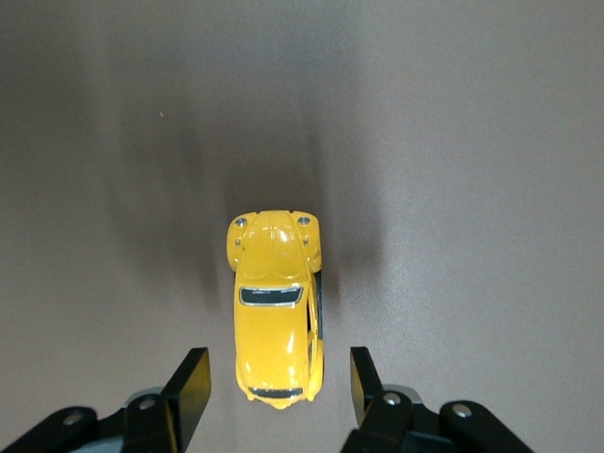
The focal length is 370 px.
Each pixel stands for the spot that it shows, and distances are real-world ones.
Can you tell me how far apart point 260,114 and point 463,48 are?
0.11 m

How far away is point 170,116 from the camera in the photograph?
0.19 meters

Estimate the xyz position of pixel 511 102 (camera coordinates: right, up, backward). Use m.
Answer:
(0.104, 0.063, -0.182)

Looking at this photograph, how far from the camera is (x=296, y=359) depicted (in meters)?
0.16

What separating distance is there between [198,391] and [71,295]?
0.12m

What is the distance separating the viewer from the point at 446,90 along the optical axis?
183 millimetres

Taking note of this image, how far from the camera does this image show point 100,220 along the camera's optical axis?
7.95 inches

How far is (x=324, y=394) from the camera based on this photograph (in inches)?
8.13

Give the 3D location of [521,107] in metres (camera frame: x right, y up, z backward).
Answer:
(0.109, 0.061, -0.182)

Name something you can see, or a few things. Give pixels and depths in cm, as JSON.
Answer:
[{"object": "car", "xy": [276, 310], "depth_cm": 15.7}]

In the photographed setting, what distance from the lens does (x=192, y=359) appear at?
143 mm

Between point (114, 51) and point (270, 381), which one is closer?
point (270, 381)

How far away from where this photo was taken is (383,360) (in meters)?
0.20

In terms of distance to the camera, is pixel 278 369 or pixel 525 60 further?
pixel 525 60

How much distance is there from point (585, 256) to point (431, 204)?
8.4cm

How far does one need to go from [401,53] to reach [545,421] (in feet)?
0.70

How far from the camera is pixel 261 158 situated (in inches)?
7.58

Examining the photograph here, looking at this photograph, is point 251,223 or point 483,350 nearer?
point 251,223
